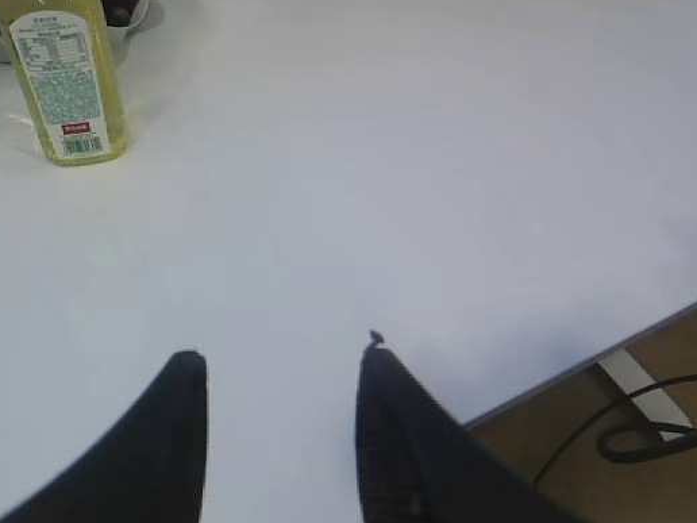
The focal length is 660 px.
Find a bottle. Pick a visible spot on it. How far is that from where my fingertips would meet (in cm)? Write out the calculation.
Where the fingertips would meet: at (281, 396), depth ≈ 12.0 cm
Bottle: at (47, 8), depth ≈ 38.2 cm
Ahead = object depth − fingertip depth = 38.2 − 12.0 = 26.2 cm
Right of the fingertips ≈ -12.9 cm
Down from the fingertips ≈ -15.3 cm
Distance = √(ahead² + right² + down²) = √(26.2² + (-12.9)² + (-15.3)²) = 33.0 cm
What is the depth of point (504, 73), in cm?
55.1
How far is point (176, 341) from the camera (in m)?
0.39
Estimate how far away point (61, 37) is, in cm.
39.6
